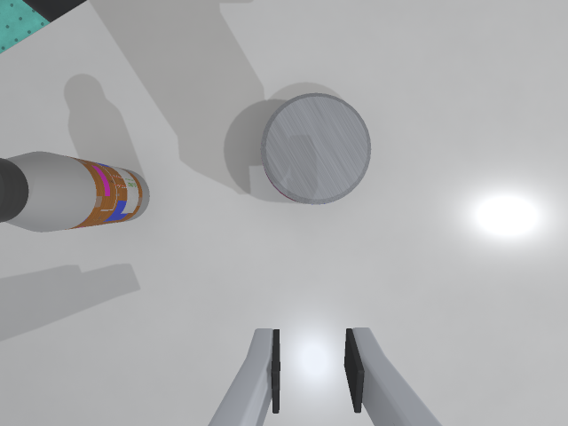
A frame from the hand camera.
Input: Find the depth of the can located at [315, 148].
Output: 235mm
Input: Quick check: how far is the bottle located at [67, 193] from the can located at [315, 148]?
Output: 159mm
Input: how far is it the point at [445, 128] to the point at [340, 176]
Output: 116mm
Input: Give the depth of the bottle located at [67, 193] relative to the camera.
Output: 164mm
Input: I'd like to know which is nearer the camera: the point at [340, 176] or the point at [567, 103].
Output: the point at [340, 176]
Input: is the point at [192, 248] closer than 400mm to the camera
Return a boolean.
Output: true
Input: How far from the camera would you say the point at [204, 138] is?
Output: 266mm
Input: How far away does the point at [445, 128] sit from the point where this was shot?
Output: 273mm
